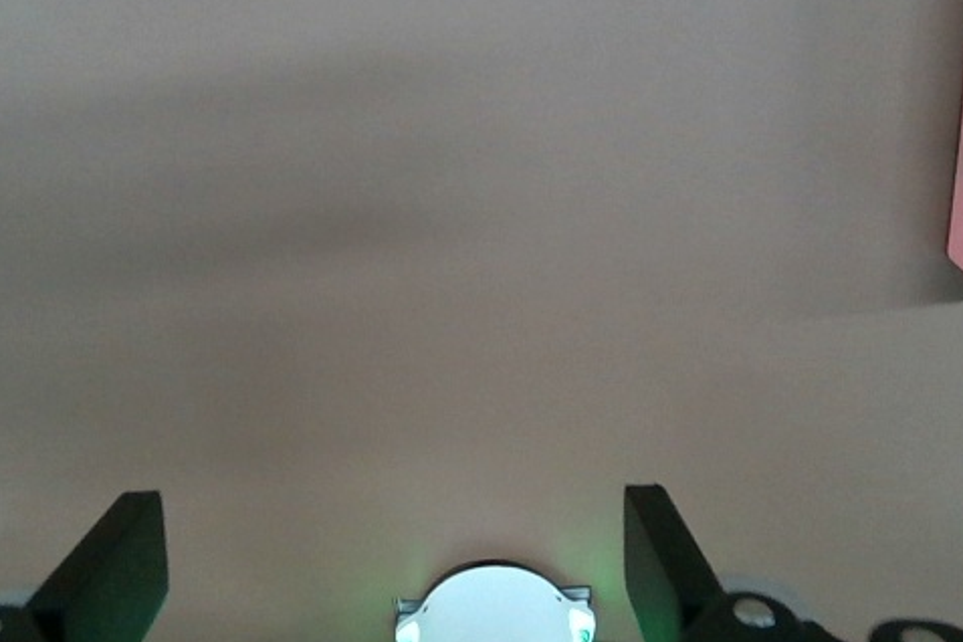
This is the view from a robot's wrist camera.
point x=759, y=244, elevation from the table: 0.0 inches
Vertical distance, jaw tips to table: 17.5 inches
